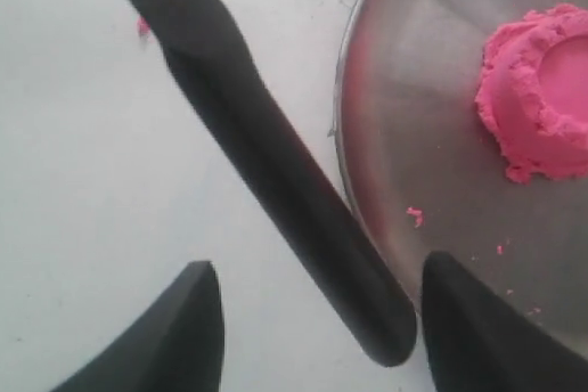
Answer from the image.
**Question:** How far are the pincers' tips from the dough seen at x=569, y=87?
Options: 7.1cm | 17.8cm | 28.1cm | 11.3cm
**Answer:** 17.8cm

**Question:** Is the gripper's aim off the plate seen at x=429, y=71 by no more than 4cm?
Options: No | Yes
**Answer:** No

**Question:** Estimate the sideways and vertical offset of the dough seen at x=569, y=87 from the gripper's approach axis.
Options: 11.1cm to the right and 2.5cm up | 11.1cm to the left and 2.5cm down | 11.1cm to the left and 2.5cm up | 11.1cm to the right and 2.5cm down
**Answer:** 11.1cm to the right and 2.5cm up

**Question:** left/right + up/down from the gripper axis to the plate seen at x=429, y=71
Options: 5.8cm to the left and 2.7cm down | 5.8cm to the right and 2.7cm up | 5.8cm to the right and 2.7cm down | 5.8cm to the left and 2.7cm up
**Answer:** 5.8cm to the right and 2.7cm up

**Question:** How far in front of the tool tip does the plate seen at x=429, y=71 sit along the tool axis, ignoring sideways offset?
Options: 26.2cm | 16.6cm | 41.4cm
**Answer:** 16.6cm

